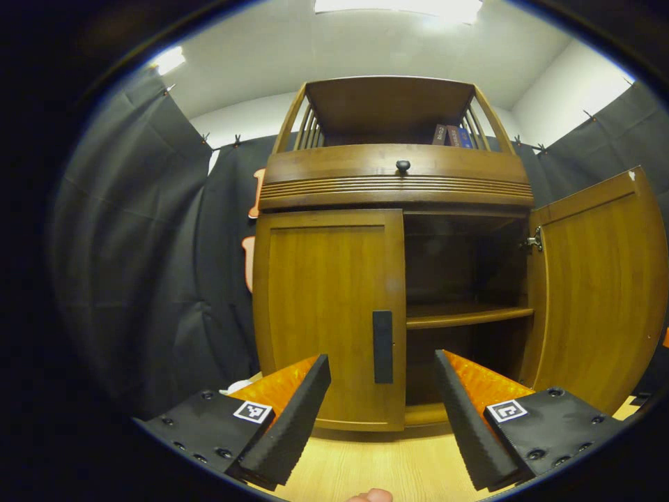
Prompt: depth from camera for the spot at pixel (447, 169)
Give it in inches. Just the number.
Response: 14

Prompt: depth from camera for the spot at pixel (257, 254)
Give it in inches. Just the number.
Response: 16

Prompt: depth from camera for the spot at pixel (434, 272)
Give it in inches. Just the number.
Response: 26

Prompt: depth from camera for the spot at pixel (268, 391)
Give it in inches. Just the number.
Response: 4

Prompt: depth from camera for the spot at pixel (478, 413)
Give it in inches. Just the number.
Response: 2

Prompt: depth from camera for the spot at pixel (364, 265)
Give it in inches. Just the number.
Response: 15

